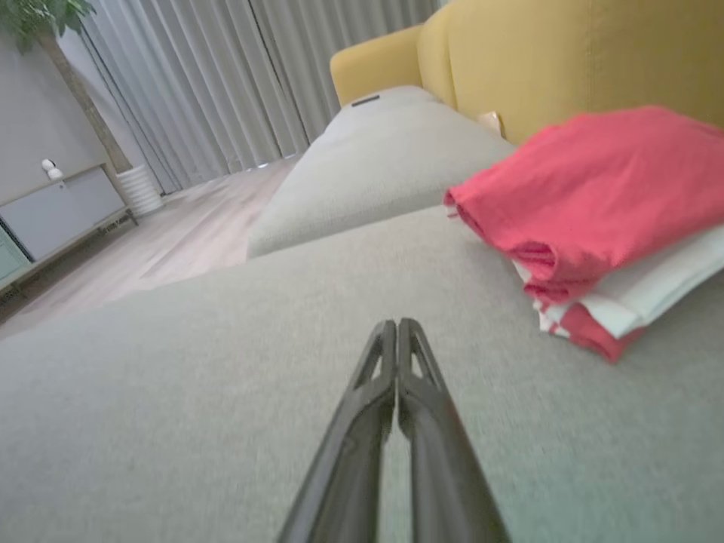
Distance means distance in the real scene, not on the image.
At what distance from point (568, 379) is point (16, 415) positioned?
1.364ft

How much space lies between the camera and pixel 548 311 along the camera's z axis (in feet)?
0.643

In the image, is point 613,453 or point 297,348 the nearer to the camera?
point 613,453

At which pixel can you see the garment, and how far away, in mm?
(627, 182), 198 mm

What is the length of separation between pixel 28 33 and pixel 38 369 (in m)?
3.568

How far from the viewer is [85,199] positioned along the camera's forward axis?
8.608 ft

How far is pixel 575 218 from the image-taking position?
205 millimetres

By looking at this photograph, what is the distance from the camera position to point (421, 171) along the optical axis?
669 mm

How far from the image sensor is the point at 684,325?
179 mm

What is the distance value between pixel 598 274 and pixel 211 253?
1.864 m

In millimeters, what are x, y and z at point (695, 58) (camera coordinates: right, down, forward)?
(432, -279, 452)

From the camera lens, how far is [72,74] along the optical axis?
9.875 ft

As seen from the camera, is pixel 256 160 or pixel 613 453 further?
pixel 256 160

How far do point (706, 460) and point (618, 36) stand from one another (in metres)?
0.538

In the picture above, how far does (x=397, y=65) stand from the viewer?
2.627m

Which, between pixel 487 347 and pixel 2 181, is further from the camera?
pixel 2 181

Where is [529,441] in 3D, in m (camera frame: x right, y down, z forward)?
(0.076, 0.077, 0.156)

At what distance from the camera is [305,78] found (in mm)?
3558
